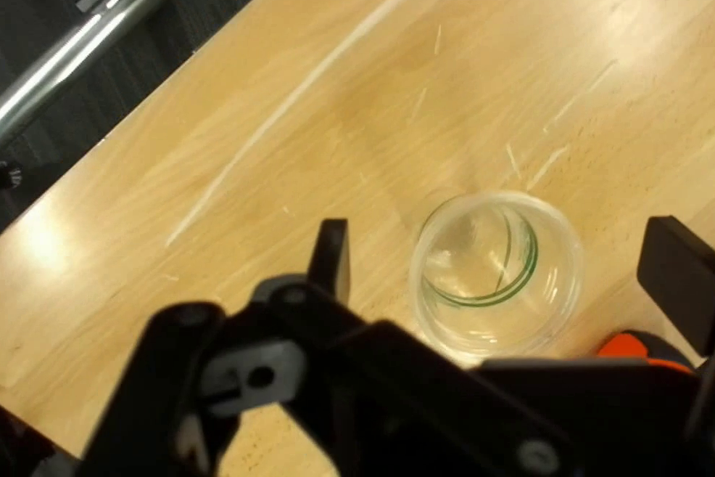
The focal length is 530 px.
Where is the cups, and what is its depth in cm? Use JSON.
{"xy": [486, 280], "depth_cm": 38.0}
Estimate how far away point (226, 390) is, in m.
0.109
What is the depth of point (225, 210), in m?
0.345
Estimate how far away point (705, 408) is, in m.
0.073
